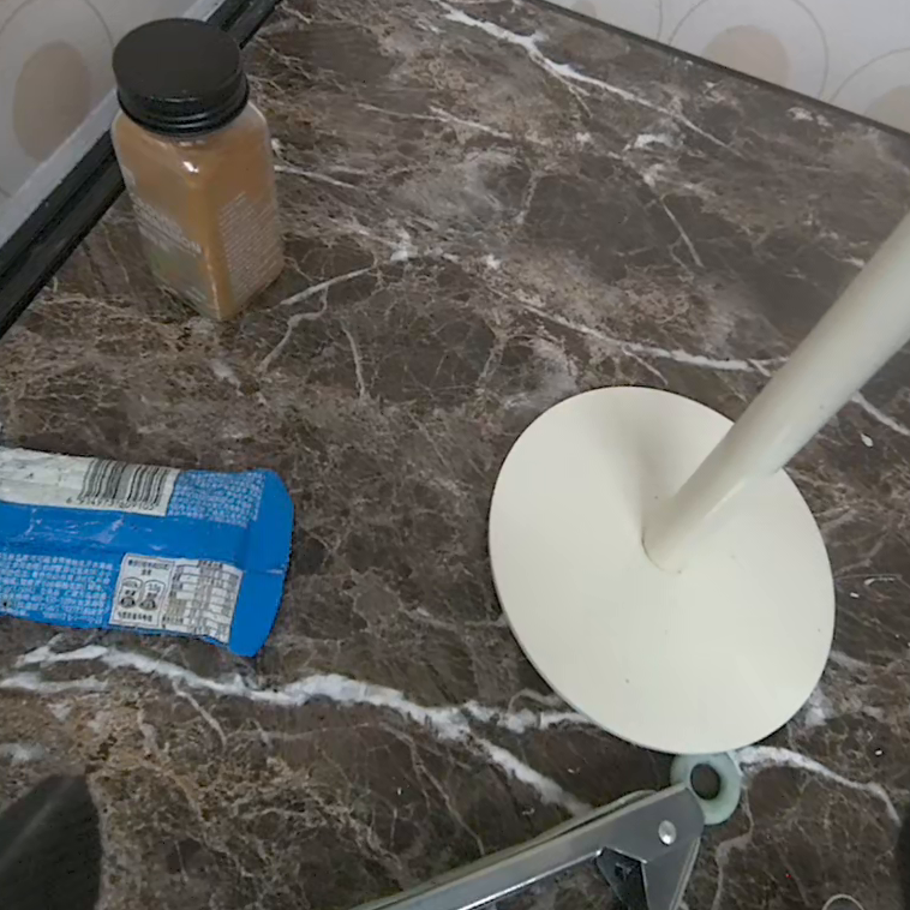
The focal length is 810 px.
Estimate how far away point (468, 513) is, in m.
0.317
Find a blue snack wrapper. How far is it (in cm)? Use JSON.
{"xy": [61, 540], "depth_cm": 27.4}
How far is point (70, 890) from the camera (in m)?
0.089
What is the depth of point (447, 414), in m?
0.339
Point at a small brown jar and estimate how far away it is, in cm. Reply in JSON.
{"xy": [189, 125], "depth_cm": 27.1}
